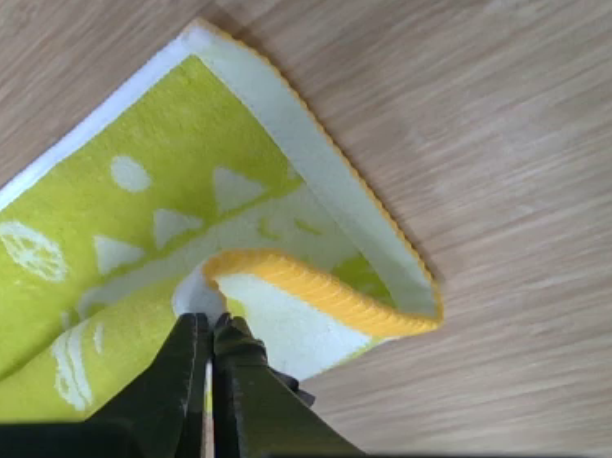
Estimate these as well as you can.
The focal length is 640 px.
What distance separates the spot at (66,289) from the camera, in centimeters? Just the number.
26.5
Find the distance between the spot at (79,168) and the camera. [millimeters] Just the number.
223
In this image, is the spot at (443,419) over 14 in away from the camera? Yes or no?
No.
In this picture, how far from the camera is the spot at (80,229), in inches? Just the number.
9.5
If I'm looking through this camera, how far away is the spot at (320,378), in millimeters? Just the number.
256
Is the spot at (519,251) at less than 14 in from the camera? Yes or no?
Yes.
